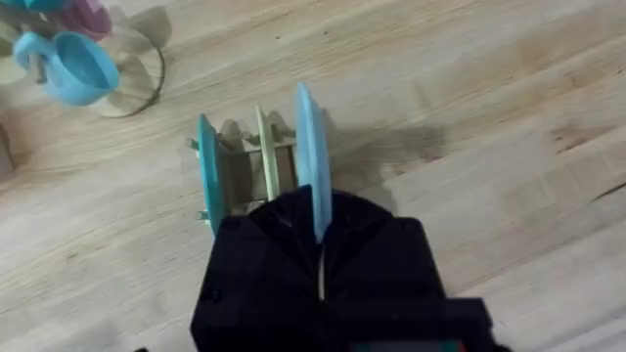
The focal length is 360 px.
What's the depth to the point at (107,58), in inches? 12.4 in
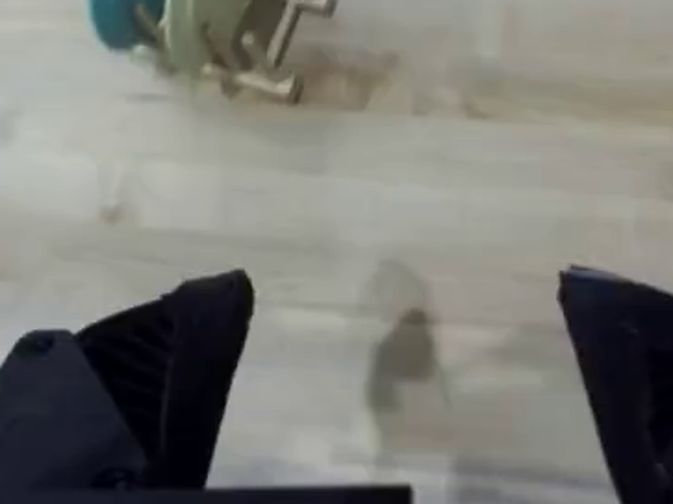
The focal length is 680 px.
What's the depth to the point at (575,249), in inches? 16.3 in
